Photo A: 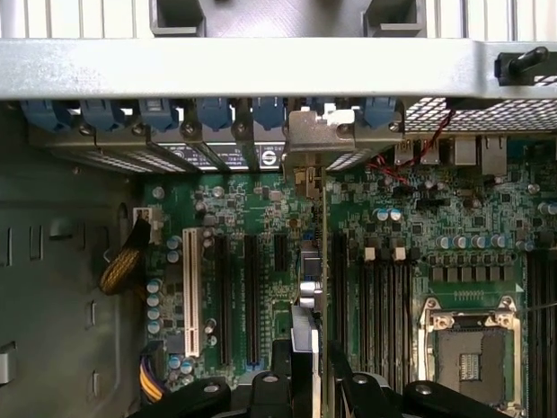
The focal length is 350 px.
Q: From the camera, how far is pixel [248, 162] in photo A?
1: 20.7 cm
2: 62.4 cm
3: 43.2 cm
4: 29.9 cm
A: 1
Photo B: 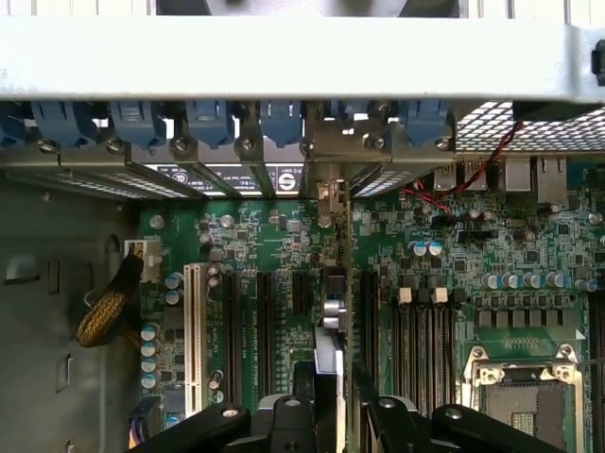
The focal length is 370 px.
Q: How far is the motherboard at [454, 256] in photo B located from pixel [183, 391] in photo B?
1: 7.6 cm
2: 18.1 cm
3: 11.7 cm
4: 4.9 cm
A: 2
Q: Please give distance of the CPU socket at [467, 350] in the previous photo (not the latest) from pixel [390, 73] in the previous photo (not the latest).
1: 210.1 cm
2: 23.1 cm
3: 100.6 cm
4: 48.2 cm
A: 2
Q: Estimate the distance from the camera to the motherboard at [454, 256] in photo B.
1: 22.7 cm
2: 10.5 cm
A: 1
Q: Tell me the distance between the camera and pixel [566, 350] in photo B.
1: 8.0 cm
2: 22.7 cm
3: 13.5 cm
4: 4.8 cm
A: 2
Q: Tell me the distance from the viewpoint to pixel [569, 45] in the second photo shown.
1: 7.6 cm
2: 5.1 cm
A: 1
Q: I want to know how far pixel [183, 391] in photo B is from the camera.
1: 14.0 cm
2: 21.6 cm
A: 2
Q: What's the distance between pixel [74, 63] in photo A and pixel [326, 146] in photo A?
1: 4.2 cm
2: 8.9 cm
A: 2
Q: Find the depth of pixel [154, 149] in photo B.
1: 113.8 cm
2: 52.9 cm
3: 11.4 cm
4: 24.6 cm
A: 3
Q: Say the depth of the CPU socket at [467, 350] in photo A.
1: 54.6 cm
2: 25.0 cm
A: 2
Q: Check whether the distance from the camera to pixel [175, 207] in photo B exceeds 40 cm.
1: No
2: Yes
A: 1
